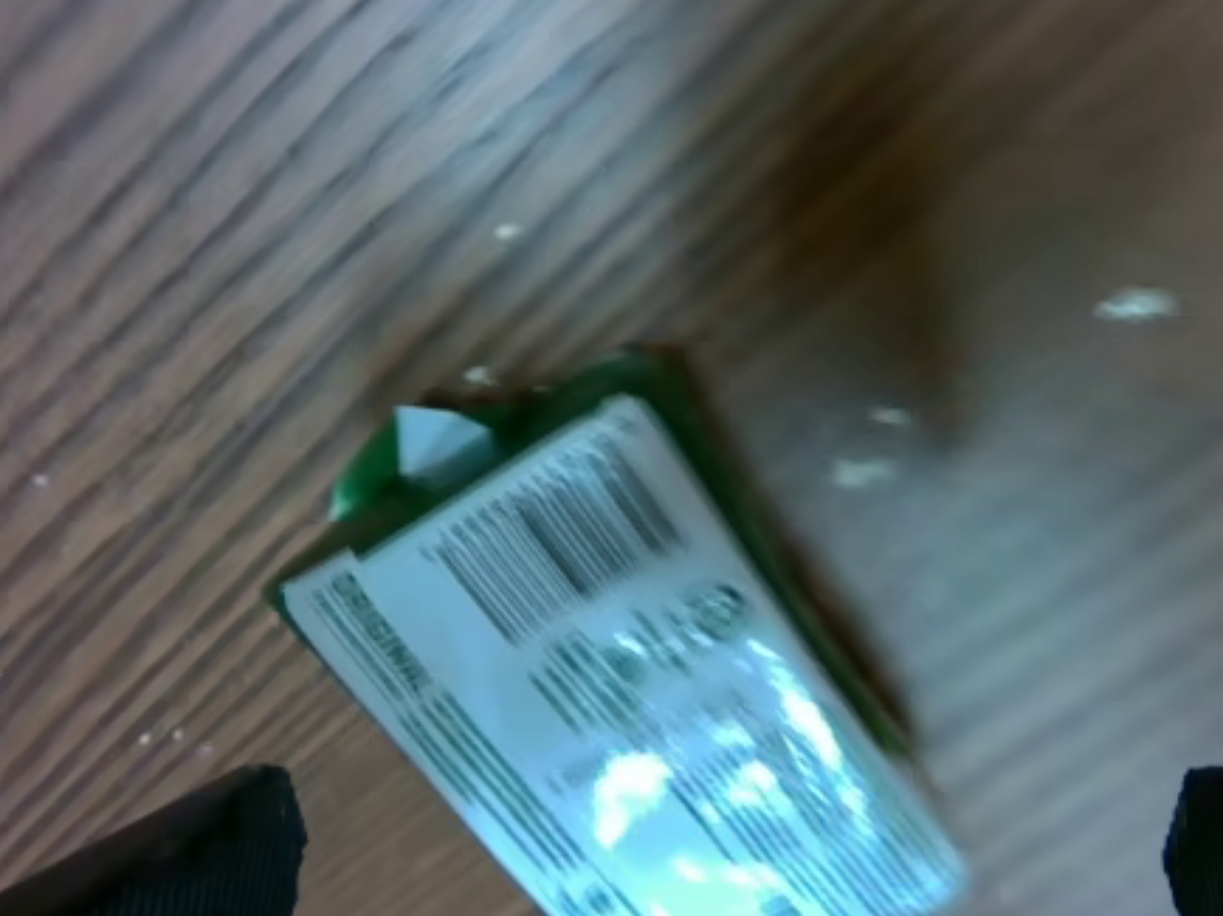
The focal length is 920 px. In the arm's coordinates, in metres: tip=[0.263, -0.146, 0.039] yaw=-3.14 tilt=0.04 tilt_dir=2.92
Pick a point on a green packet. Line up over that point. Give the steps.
Green packet: at (545, 601)
Where the gripper would land: (715, 696)
Error right in the picture ≈ -0.020 m
Error up in the picture ≈ 0.014 m
Picture right, in the arm's axes = (cos(yaw), sin(yaw)) = (cos(-3.14), sin(-3.14)) = (-1.000, -0.002)
Picture up, in the arm's axes = (-sin(yaw), cos(yaw)) = (0.002, -1.000)
Move = error right * picture right + error up * picture up = -0.020 * (-1.000, -0.002) + 0.014 * (0.002, -1.000) = (0.020, -0.014) m
Target = tip + move = (0.263, -0.146) + (0.020, -0.014) = (0.283, -0.160) m
Distance to move = sqrt(0.020^2 + (-0.014)^2) = 0.024 m
Lined up before moving (within 0.02 m)? 0.024 >= 0.02, so no
